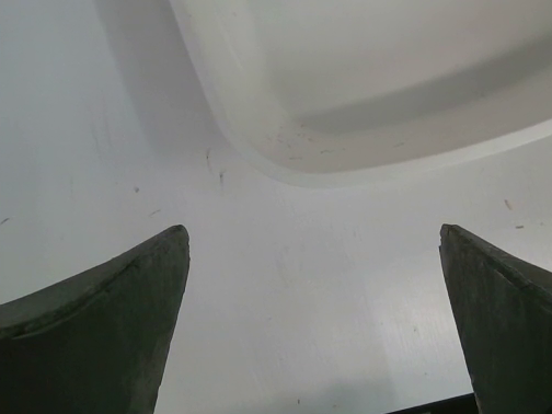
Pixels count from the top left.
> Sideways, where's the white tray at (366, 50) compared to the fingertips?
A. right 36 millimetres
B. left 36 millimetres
A
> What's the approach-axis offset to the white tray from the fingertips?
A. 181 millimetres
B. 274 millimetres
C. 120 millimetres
A
